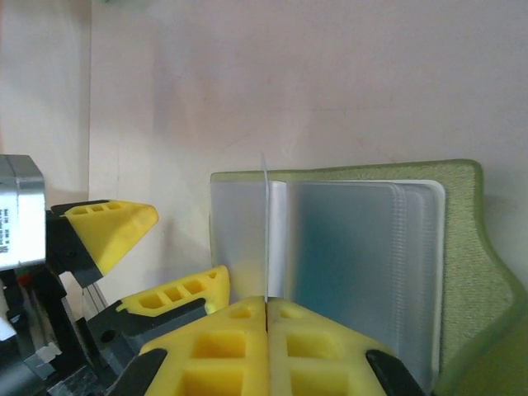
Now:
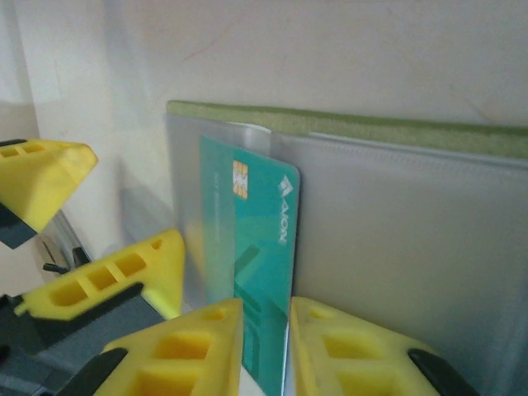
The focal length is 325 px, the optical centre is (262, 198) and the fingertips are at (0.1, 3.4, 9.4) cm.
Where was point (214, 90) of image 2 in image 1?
[247, 162]
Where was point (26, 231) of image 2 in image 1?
[96, 274]
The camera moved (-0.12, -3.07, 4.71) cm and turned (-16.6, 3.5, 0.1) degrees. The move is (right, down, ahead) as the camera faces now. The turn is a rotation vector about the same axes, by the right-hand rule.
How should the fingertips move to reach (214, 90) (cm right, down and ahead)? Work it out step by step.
In image 1: (247, 162)
Lens distortion: small
Corrected for the turn = (247, 162) rotated by (16.6, -3.5, -0.1) degrees = (225, 60)
Disparity in y = 60 − 90 = -30 px
Pixels from centre = 60 − 198 = -138 px
Depth = (focal length × move down − pixels from centre × move ahead) / disparity = (325 × (-3.07) − (-138) × 4.71) / (-30) = (-997.75 − (-649.98)) / (-30) = -347.77 / (-30) = 11.6 cm
Right of the camera = (x − centre x) × depth / focal length = (214 − 262) × 11.6 / 325 = -1.7 cm
Down from the camera = (y − centre y) × depth / focal length = (90 − 198) × 11.6 / 325 = -3.9 cm
From the fingertips = (right, down, depth) − fingertips = (-1.7, -3.9, 11.6) − (0.1, 3.4, 9.4) = (-1.8, -7.3, 2.2) cm
Between the fingers? no
